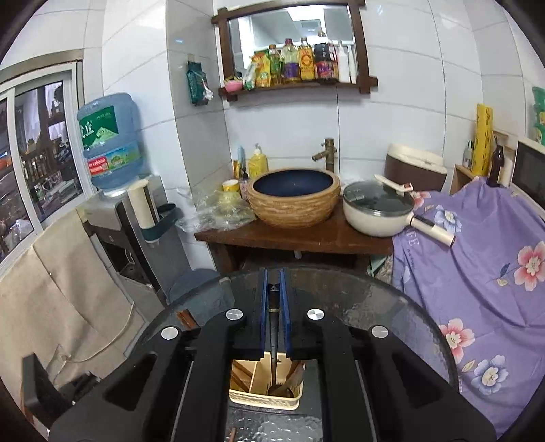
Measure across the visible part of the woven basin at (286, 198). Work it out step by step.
Physical size ≈ 33.9 cm
Edges: (248, 198), (337, 198)
Apparent size = 337 - 248 = 89 px
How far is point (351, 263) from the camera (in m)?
0.777
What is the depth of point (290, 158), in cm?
106.7
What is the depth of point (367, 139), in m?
0.908
